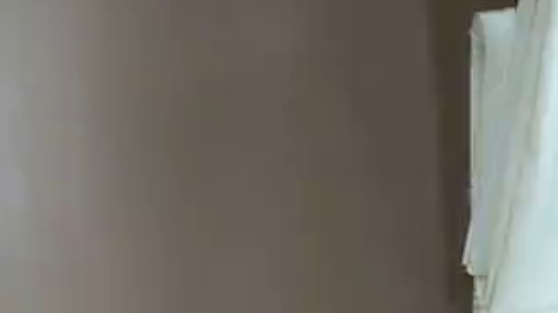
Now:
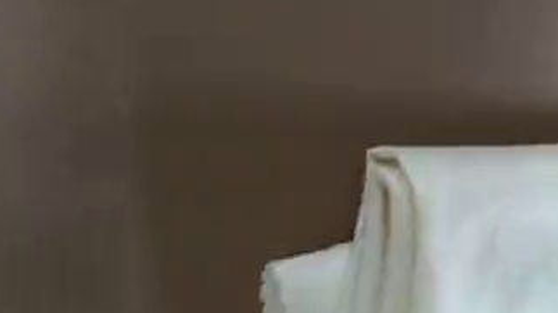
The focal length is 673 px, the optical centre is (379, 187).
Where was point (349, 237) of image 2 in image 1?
[515, 4]
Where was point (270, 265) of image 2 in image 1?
[477, 13]
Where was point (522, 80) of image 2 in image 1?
out of view
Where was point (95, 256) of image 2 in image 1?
[409, 4]
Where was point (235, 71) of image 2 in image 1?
out of view
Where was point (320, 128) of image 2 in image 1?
out of view
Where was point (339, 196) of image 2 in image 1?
out of view
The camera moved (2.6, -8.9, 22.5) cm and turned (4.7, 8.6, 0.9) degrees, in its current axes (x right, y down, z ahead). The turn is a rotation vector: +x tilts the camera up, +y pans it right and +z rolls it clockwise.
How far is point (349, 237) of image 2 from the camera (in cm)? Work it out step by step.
Match in image 1: (515, 4)
Lens distortion: small
Corrected for the turn = (515, 4) rotated by (-4.7, -8.6, -0.9) degrees = (408, 64)
Parallax in y = 64 - 237 = -173 px
Pixels from centre = 64 - 187 = -123 px
Depth = (focal length * move down - pixels from centre * move ahead) / parallax = (673 * (-8.9) - (-123) * 22.5) / (-173) = (-5989.7 - (-2767.5)) / (-173) = -3222.2 / (-173) = 18.6 cm
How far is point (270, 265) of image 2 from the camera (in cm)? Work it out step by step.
Match in image 1: (477, 13)
Lens distortion: small
Corrected for the turn = (477, 13) rotated by (-4.7, -8.6, -0.9) degrees = (372, 72)
Parallax in y = 72 - 265 = -193 px
Pixels from centre = 72 - 187 = -115 px
Depth = (focal length * move down - pixels from centre * move ahead) / parallax = (673 * (-8.9) - (-115) * 22.5) / (-193) = (-5989.7 - (-2587.5)) / (-193) = -3402.2 / (-193) = 17.6 cm
